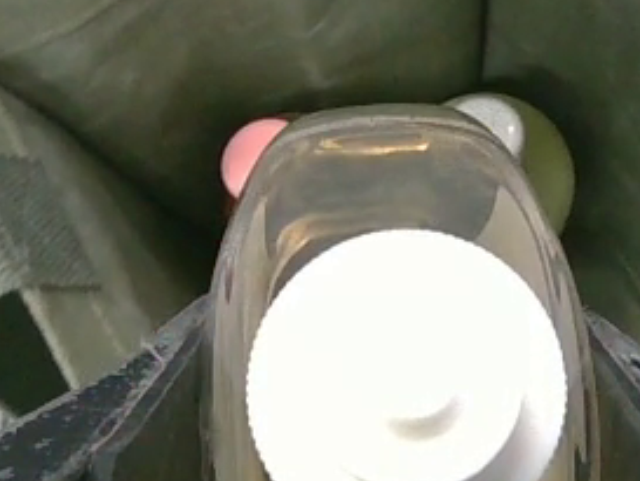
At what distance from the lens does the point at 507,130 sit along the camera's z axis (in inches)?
12.93

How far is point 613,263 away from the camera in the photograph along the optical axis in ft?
1.501

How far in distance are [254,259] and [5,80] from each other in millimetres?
163

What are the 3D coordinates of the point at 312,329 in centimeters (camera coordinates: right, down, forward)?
(-0.1, 1.0, 10.1)

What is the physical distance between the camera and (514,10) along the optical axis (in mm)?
385

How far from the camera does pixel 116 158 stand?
33.1 centimetres

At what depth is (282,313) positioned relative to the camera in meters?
0.103

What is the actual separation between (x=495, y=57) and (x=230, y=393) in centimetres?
34.0

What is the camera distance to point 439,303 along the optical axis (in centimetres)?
10.1

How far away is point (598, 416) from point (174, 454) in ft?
0.181

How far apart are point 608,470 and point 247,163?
20.6 centimetres

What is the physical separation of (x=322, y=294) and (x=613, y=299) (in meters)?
0.394

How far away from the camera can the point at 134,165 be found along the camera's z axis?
1.127 ft

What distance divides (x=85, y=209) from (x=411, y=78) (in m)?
0.184

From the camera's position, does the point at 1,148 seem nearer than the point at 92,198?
Yes

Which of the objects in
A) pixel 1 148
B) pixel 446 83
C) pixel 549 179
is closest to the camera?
pixel 1 148

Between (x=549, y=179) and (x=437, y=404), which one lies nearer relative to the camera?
(x=437, y=404)

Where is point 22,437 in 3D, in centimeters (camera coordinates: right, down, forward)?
(-2.9, 2.0, 9.6)

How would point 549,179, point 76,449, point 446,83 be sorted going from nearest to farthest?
point 76,449, point 549,179, point 446,83

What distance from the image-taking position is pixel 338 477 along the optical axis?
0.098 metres

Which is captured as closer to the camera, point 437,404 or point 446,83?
point 437,404

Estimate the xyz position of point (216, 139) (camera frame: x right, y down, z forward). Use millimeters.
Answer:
(-40, -40, 370)

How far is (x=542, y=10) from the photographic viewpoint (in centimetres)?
36.6
